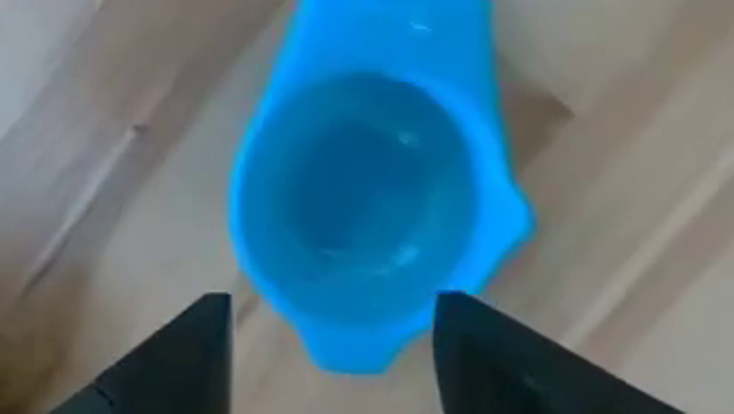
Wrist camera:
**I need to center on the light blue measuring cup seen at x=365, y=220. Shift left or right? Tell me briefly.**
Confirmed: right.

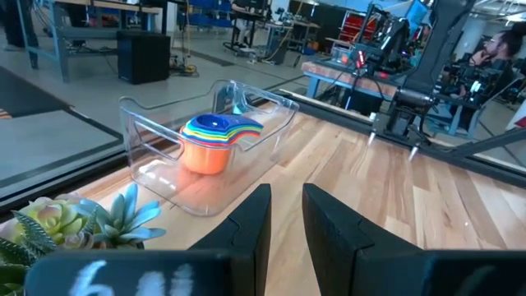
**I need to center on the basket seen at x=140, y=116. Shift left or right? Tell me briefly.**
Confirmed: left.

